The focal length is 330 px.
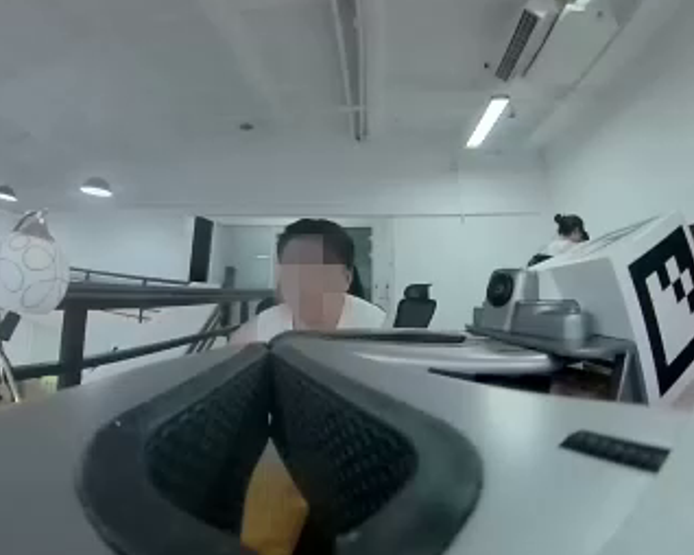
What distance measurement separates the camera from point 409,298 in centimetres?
286.2

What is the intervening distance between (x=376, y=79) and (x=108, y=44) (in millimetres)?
2982

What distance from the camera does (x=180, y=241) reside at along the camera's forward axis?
4878mm

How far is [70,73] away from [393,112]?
4162mm

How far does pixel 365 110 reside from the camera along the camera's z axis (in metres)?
3.824

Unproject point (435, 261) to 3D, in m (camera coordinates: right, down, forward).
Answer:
(1.272, -0.209, 4.875)

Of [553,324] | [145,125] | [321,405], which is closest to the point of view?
[321,405]

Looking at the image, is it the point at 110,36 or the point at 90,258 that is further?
the point at 90,258

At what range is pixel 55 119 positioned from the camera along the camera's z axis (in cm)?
319.7

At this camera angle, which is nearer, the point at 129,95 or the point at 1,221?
the point at 129,95

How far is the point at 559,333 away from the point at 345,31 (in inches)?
129.27

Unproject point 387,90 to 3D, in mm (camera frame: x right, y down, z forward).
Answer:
(559, -2151, 3514)

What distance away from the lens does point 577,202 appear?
13.491 ft

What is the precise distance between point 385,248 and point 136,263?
3978 millimetres

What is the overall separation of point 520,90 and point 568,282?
4195 millimetres

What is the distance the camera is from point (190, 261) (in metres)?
5.031

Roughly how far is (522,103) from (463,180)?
1438 millimetres

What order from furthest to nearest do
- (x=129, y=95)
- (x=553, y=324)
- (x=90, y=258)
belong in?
(x=90, y=258)
(x=129, y=95)
(x=553, y=324)

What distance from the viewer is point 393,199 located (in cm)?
482.3

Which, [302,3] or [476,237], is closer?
[302,3]

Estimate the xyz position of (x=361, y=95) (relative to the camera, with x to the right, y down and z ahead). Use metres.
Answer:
(0.238, -2.089, 3.481)

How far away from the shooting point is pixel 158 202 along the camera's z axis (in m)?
4.640

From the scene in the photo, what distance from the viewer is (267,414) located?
4.50 inches
